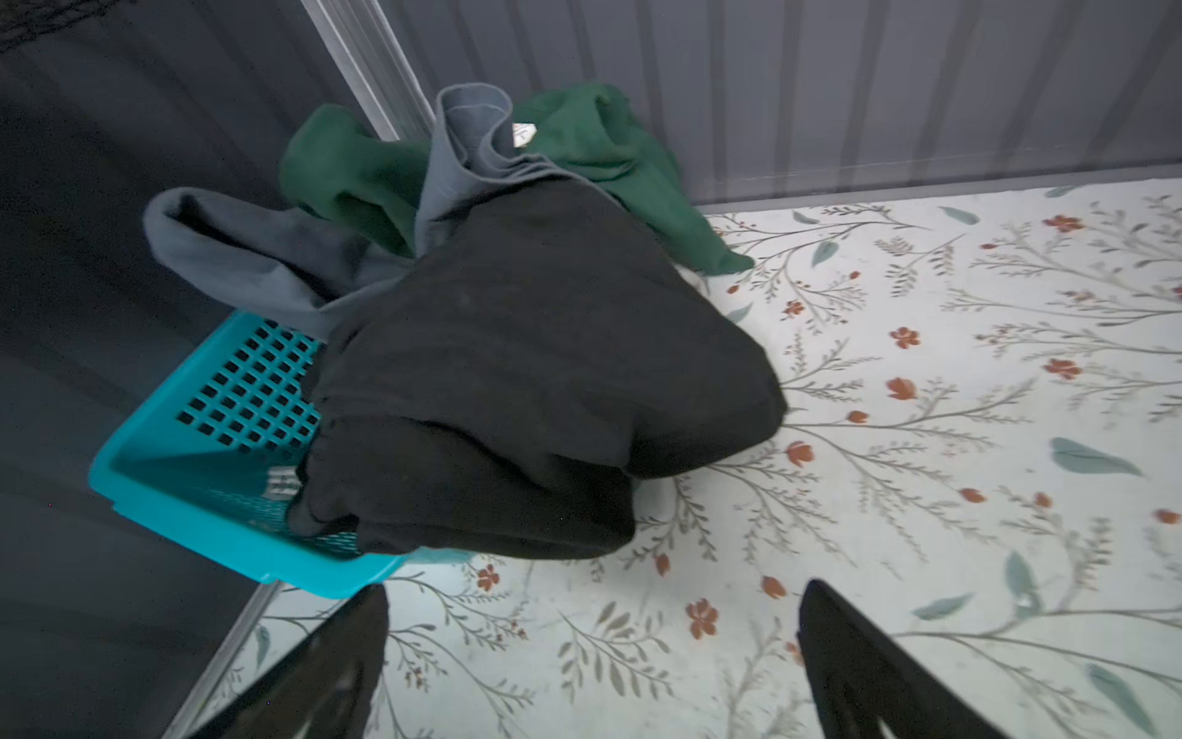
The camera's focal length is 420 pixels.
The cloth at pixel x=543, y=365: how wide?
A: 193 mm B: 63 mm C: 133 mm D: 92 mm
A

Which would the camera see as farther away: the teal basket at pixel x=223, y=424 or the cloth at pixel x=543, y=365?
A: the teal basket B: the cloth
A

